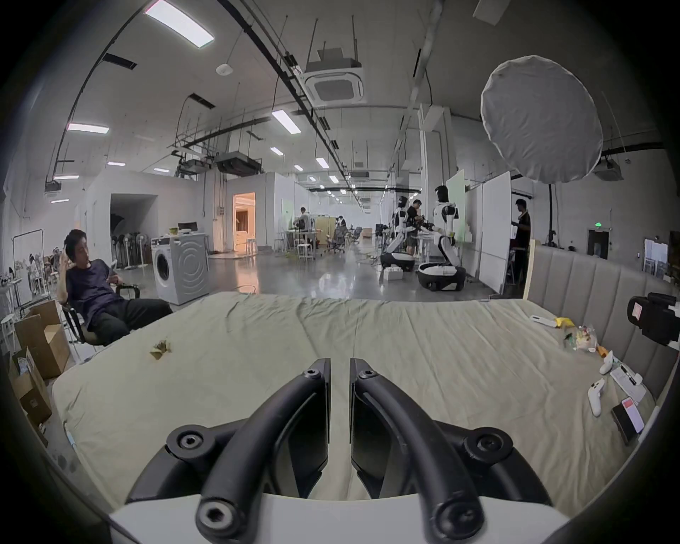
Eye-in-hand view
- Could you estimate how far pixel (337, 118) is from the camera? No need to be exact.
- 5.4 m
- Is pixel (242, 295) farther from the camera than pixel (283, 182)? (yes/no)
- No
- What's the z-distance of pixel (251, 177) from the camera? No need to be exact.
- 6.3 m
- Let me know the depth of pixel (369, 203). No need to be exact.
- 6.9 m
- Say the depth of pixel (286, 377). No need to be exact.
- 0.5 m
